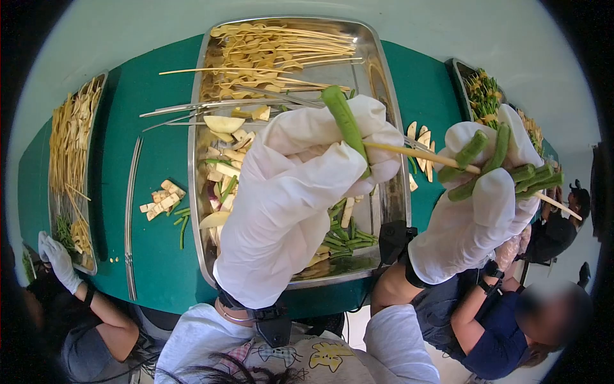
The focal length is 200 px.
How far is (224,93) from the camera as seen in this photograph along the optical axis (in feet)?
0.94

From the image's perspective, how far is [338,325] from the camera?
0.45 metres

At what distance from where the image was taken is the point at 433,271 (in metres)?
0.14

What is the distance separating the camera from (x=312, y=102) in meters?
0.29

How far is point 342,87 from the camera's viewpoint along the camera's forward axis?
0.33m

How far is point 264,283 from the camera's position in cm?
12.6

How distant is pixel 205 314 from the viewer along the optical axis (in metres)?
0.22
